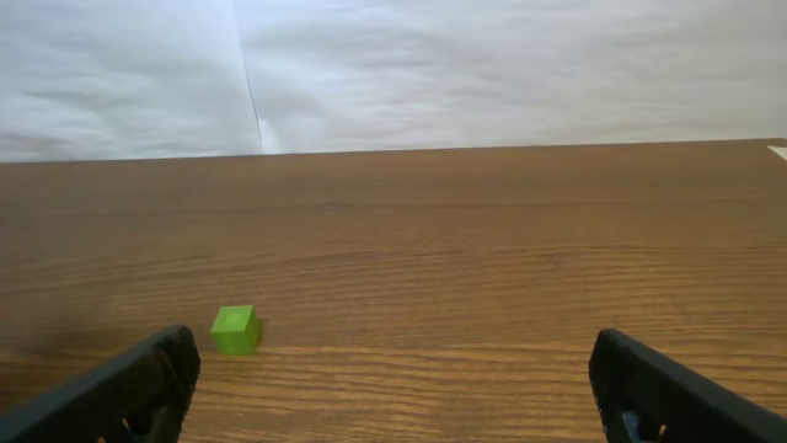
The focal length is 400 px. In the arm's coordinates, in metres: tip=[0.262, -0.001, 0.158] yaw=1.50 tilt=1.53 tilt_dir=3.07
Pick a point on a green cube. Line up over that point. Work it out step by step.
Green cube: pixel (235, 329)
Spot straight below the gripper: below the picture
Error right in the picture ≈ -0.130 m
Error up in the picture ≈ 0.150 m
Picture right, in the arm's axes = (cos(yaw), sin(yaw)) = (cos(1.50), sin(1.50)) = (0.071, 0.997)
Picture up, in the arm's axes = (-sin(yaw), cos(yaw)) = (-0.997, 0.071)
Move = error right × picture right + error up × picture up = -0.130 × (0.071, 0.997) + 0.150 × (-0.997, 0.071) = (-0.159, -0.119) m
New position = tip + move = (0.262, -0.001) + (-0.159, -0.119) = (0.103, -0.120) m
Length of the move = √((-0.159)² + (-0.119)²) = 0.199 m
Lined up already (within 0.02 m)? 0.199 ≥ 0.02, so no
